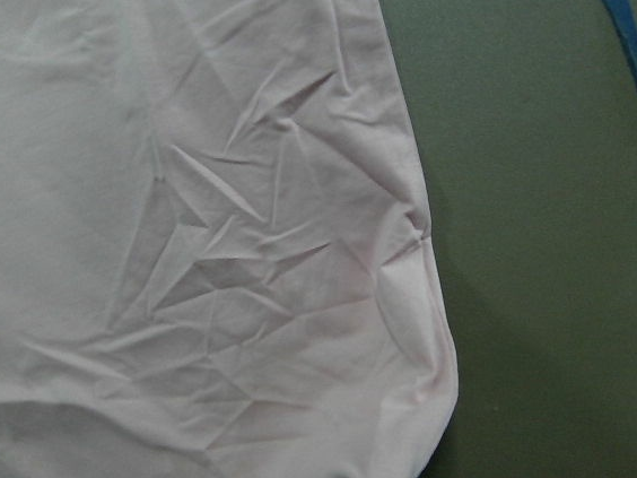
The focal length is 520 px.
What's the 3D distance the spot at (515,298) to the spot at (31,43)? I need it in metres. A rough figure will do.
Roughly 0.25 m.
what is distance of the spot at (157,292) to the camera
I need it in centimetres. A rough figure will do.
Roughly 24 cm.
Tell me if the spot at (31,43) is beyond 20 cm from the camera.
Yes.
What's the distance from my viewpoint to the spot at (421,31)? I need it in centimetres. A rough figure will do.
Roughly 22 cm.
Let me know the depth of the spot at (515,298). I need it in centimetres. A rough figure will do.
Roughly 21 cm.
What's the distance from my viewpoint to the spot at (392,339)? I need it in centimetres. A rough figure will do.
Roughly 22 cm.
